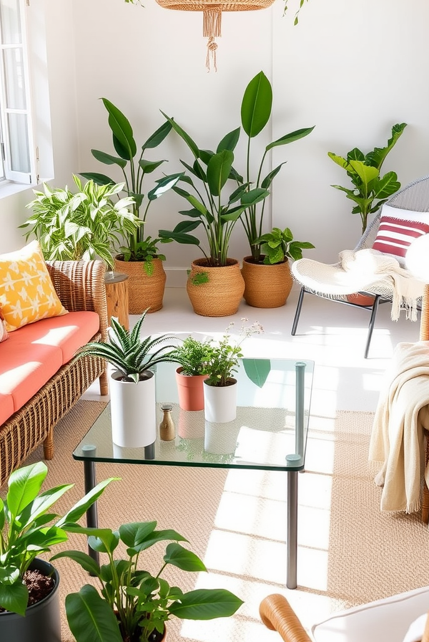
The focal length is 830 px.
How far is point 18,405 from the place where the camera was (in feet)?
9.85

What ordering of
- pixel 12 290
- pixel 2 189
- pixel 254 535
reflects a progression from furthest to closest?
pixel 2 189, pixel 12 290, pixel 254 535

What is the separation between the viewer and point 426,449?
2.84 m

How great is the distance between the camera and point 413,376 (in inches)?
117

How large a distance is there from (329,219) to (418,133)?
2.80 feet

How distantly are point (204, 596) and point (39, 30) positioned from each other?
164 inches

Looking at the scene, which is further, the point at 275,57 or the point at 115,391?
the point at 275,57

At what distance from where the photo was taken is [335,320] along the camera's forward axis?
529 cm

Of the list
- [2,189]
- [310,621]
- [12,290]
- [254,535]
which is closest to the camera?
[310,621]

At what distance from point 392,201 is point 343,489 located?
8.78 feet

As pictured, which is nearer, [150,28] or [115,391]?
[115,391]

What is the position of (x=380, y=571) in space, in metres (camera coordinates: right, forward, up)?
(0.52, 2.61, -0.78)

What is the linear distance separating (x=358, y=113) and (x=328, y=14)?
2.28 feet

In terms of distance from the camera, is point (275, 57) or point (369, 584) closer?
point (369, 584)

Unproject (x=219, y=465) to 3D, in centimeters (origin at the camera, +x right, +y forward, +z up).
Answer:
(1, 245, -43)

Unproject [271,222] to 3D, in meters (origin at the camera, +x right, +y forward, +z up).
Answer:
(0.41, 5.95, 0.71)

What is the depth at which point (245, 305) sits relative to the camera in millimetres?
5686

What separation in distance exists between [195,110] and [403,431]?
3.59 m

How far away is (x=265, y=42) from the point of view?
562cm

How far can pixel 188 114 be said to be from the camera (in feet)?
19.1

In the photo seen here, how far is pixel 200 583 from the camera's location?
2.56 metres

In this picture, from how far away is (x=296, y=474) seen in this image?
2429 millimetres

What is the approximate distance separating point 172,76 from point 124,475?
11.2 feet
